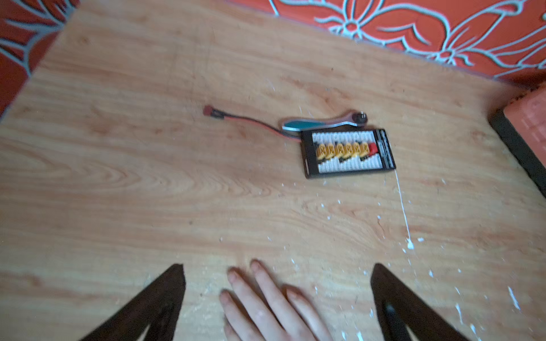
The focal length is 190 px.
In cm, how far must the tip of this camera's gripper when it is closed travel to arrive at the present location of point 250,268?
16.1

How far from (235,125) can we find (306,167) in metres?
0.123

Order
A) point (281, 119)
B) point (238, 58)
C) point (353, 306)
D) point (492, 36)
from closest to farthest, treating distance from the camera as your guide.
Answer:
point (353, 306) → point (281, 119) → point (238, 58) → point (492, 36)

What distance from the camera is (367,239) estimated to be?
27.2 centimetres

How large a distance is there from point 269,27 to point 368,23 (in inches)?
7.83

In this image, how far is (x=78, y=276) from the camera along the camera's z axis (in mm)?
206

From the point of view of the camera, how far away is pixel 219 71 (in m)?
0.317

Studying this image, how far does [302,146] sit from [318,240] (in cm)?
12.6

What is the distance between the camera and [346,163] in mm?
284

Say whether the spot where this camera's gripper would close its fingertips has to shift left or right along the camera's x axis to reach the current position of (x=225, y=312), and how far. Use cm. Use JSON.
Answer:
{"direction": "left", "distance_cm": 5.9}

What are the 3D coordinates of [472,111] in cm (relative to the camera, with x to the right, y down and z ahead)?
(40.3, -10.2, 39.1)

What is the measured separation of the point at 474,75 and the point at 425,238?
0.394 meters

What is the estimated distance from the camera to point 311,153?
279 millimetres

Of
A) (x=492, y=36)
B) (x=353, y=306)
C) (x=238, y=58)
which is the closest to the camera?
(x=353, y=306)

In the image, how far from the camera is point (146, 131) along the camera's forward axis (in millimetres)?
266

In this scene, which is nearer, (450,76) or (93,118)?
(93,118)

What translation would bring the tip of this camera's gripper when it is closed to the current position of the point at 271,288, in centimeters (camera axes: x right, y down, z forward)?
(-0.6, 8.7, 13.0)

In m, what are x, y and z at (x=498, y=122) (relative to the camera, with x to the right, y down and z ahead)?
(0.438, -0.078, 0.375)

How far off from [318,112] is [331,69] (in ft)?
0.316

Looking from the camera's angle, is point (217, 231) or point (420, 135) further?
point (420, 135)

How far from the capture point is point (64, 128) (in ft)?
0.819

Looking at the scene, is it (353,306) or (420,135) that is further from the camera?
(420,135)

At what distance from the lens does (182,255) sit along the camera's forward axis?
0.228m

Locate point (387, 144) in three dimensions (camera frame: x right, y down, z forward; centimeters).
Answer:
(17.8, -3.1, 30.6)

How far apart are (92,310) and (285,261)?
21.1 cm

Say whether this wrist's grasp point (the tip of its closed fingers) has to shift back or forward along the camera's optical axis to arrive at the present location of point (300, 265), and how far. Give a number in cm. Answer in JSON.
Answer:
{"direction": "forward", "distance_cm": 15.2}

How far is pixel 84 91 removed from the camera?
26.9cm
